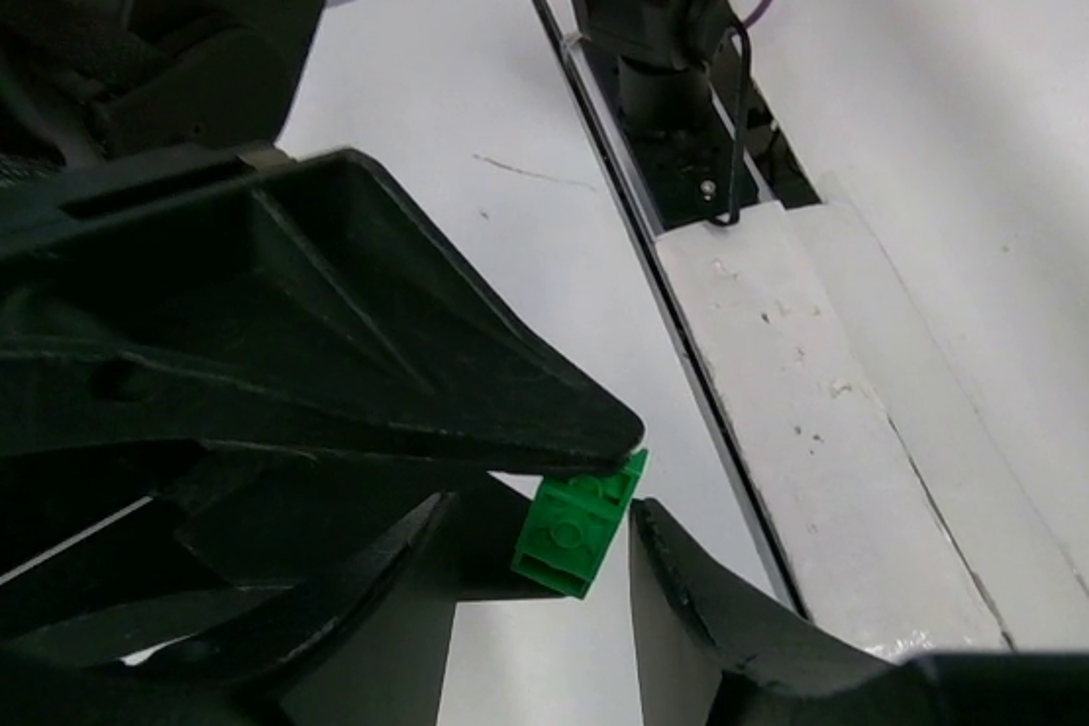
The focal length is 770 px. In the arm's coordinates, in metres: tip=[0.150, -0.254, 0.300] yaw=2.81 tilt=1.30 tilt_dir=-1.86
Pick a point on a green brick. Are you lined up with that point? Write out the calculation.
Green brick: at (575, 528)
Spot straight below the gripper: (541, 512)
Error right in the image ≈ 0.008 m
Error up in the image ≈ -0.006 m
Image right, in the arm's axes = (cos(yaw), sin(yaw)) = (cos(2.81), sin(2.81)) = (-0.946, 0.326)
Image up, in the arm's axes = (-sin(yaw), cos(yaw)) = (-0.326, -0.946)
Move = error right × image right + error up × image up = 0.008 × (-0.946, 0.326) + (-0.006) × (-0.326, -0.946) = (-0.006, 0.008) m
Goal = tip + move = (0.150, -0.254) + (-0.006, 0.008) = (0.144, -0.246) m
Length of the move = √((-0.006)² + 0.008²) = 0.010 m
Lined up (within 0.02 m)? 0.010 < 0.02, so yes
